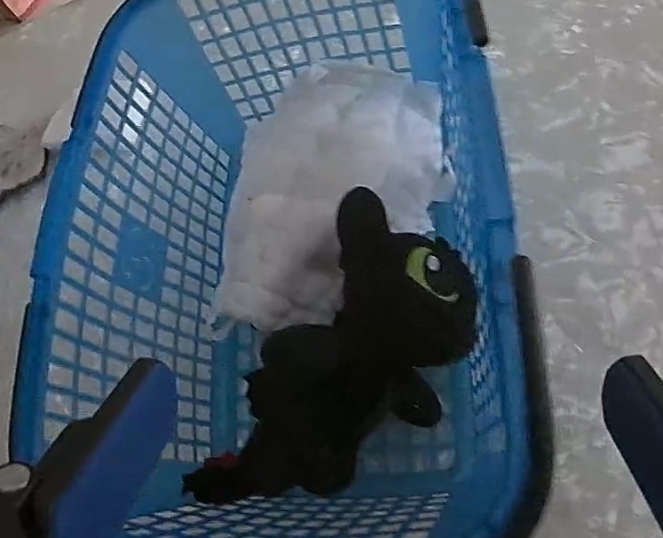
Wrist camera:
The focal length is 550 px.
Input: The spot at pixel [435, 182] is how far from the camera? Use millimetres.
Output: Approx. 269 mm
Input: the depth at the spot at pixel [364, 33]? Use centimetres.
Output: Approx. 27.1 cm
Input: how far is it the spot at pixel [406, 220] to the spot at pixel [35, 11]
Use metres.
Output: Approx. 1.686 m
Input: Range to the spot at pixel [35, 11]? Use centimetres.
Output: Approx. 139.2 cm
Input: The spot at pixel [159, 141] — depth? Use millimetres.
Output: Approx. 275 mm
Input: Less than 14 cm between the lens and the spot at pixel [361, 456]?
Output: No
